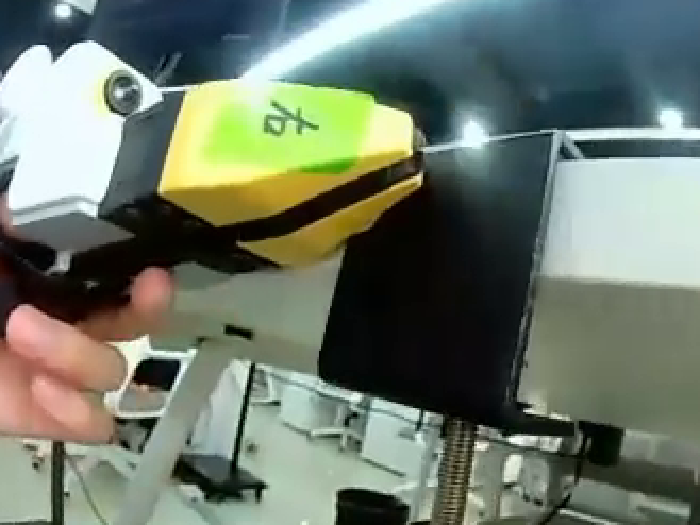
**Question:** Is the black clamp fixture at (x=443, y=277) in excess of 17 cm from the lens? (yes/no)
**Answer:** No.

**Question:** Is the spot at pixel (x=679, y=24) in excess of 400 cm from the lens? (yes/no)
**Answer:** No.

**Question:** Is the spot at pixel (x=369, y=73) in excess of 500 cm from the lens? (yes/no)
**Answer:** No.

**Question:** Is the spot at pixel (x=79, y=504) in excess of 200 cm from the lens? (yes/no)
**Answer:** No.

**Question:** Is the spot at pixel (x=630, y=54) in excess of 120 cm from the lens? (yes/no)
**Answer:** Yes.

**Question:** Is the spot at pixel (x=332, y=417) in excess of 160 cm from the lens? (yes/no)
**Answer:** Yes.

